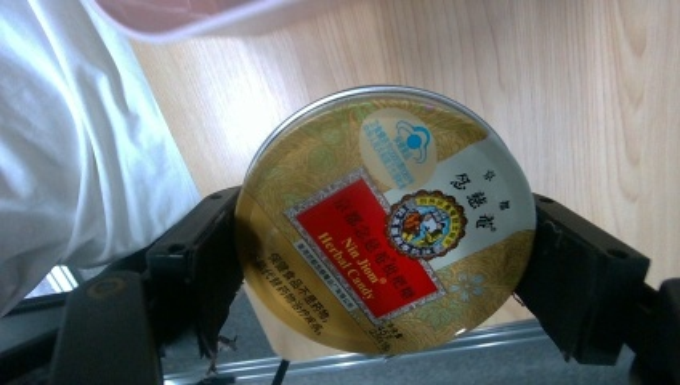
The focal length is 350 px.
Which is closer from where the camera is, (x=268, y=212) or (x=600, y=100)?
(x=268, y=212)

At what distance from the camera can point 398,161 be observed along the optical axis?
7.5 centimetres

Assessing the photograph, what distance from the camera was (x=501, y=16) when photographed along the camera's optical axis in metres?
0.236

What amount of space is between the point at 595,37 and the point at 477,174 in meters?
0.244

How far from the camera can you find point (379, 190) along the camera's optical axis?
0.077m

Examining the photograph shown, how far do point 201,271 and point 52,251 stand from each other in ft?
1.058

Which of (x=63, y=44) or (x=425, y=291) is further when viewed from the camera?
(x=63, y=44)

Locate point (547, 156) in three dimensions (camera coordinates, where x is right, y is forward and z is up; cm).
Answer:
(16.6, 27.5, 2.9)

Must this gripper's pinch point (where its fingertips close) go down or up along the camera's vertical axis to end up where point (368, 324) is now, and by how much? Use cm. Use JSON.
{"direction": "down", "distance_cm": 2.6}

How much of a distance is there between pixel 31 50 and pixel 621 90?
427mm

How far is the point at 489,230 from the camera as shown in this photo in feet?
0.265

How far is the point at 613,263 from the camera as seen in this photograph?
0.213ft

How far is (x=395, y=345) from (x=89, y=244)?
0.351 m

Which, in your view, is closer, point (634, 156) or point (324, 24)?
point (324, 24)

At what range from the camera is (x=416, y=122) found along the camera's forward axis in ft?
0.234

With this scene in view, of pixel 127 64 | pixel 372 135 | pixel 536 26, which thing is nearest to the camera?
pixel 372 135

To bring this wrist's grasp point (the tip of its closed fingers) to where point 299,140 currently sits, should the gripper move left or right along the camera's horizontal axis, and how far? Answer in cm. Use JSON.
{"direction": "left", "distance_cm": 1.7}

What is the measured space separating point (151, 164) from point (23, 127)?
0.089 meters

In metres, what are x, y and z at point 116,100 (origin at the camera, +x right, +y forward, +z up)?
(-0.176, 0.273, 0.074)

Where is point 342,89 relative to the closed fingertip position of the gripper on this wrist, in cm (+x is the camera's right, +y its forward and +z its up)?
(-0.6, 14.6, 8.6)

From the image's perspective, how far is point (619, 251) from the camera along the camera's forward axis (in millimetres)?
67

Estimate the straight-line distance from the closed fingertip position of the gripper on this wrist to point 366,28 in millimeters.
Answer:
179

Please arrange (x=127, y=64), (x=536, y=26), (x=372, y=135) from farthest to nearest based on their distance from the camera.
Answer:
(x=127, y=64) → (x=536, y=26) → (x=372, y=135)

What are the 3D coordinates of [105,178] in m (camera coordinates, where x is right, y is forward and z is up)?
(-0.202, 0.299, 0.013)

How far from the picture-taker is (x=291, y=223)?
3.20 inches

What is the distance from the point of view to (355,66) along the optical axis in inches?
9.91

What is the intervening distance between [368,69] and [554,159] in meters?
0.165
